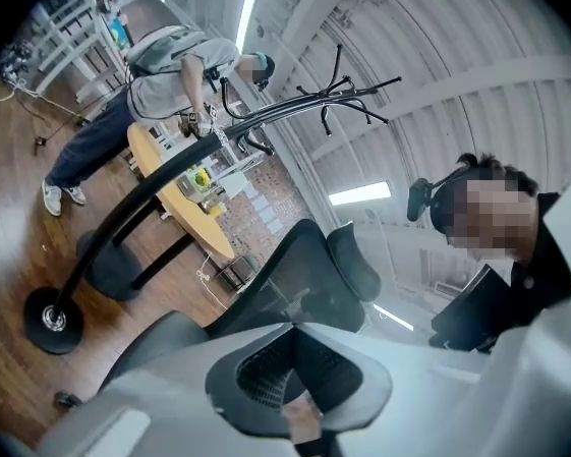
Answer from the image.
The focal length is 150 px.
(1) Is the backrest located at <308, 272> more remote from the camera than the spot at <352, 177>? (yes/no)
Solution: No.
